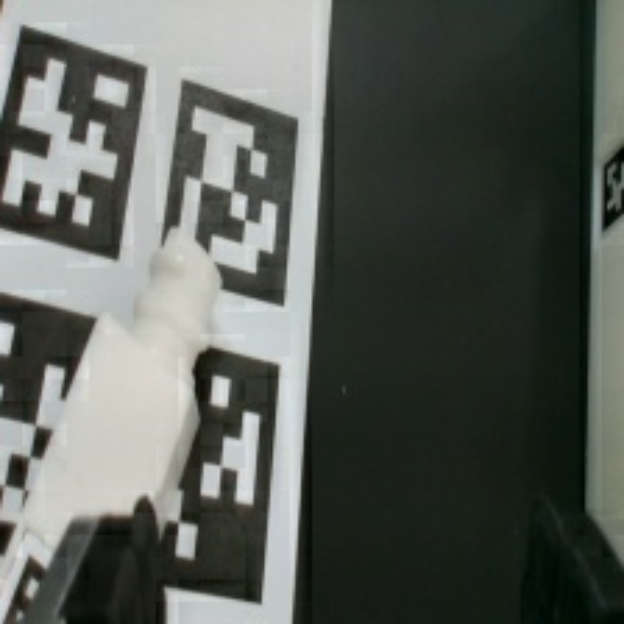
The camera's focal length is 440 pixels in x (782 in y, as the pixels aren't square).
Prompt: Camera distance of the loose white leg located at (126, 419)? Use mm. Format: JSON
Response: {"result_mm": 127}

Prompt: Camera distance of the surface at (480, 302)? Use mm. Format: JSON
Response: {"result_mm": 188}

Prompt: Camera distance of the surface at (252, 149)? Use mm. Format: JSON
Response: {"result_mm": 182}

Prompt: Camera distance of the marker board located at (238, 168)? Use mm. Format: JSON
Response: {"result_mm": 179}

